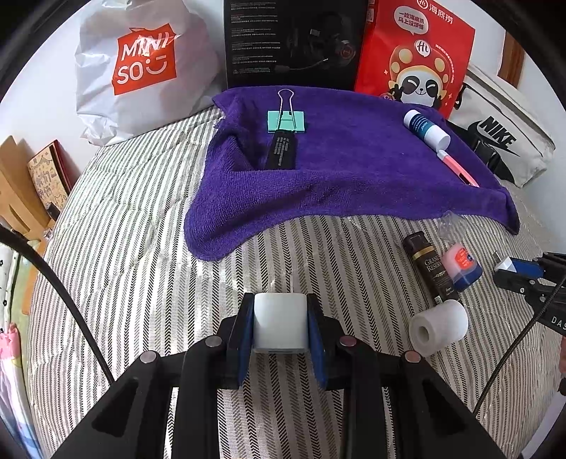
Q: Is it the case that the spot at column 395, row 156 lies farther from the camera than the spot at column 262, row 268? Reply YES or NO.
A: YES
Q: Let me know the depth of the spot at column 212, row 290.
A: about 130 mm
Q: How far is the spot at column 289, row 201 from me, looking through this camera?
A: about 144 mm
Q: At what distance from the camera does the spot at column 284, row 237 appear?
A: about 153 mm
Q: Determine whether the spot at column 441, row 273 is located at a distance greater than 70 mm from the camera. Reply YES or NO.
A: YES
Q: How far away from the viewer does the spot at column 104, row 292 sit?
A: about 122 mm
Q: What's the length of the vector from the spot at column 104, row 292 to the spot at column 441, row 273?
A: about 253 mm
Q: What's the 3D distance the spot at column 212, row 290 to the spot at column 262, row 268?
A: about 35 mm
